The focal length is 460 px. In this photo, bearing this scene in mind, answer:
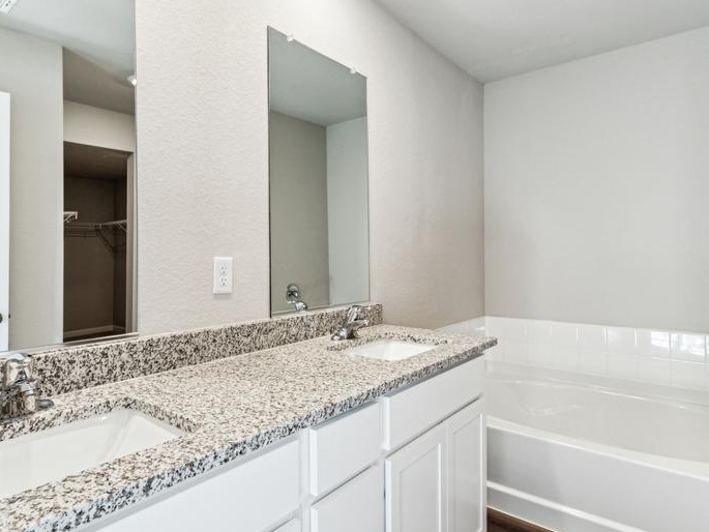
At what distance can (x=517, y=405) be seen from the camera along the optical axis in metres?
2.86

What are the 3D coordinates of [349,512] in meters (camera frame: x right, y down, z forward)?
(-0.02, 0.58, 1.12)

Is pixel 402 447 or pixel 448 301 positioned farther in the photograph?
pixel 448 301

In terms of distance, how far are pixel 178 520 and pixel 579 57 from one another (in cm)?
323

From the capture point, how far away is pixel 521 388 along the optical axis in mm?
2884

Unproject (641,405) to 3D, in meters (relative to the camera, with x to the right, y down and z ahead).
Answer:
(1.46, 0.71, 2.54)

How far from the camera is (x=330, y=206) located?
6.57ft

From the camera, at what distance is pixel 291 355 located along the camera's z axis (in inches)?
59.2

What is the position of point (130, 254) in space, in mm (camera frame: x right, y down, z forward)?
(-619, -33, 1231)

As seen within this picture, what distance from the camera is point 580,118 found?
2983mm

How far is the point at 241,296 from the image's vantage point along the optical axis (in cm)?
156

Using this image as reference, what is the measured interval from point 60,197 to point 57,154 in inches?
4.1

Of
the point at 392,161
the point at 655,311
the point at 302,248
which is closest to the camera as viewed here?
the point at 302,248

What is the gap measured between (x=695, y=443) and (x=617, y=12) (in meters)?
2.14

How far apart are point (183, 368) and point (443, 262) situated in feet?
6.12

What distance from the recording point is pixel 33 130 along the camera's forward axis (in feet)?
3.33

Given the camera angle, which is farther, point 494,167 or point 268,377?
point 494,167

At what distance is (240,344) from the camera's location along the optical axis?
4.91 ft

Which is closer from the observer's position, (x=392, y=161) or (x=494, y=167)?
(x=392, y=161)

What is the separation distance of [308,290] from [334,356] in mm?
432

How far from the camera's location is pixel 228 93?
1.51 metres

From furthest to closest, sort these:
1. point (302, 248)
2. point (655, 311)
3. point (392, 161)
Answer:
point (655, 311) > point (392, 161) > point (302, 248)

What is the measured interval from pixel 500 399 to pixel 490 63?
6.81 ft
